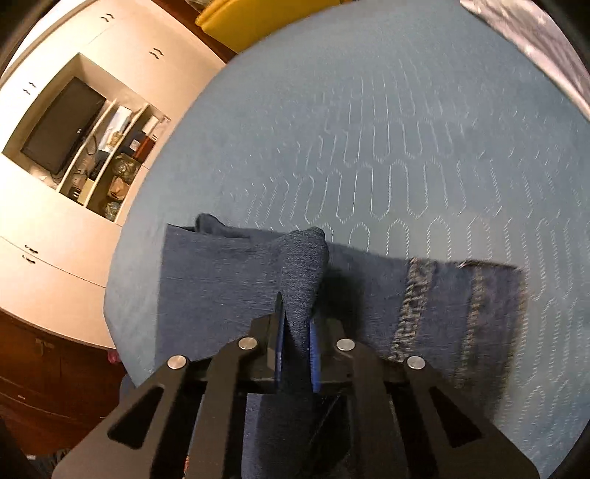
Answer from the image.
Would you say the spot at (140,360) is behind the spot at (361,254), depth-wise, from the camera's view?
[a] Yes
[b] No
-> a
From the camera's viewpoint, is the spot at (304,108) closer in than the spot at (210,70)?
[a] No
[b] Yes
-> b
Who is nearer to the camera, the spot at (268,52) or the spot at (124,165)?
[a] the spot at (268,52)
[b] the spot at (124,165)
-> a
What's the camera depth reading for the spot at (173,216)?
[a] 44.6 cm
[b] 23.9 cm
[c] 83.3 cm
-> a
How distant is the spot at (361,254) from the spot at (304,108)?
[a] 28.0 cm
[b] 58.4 cm
-> a
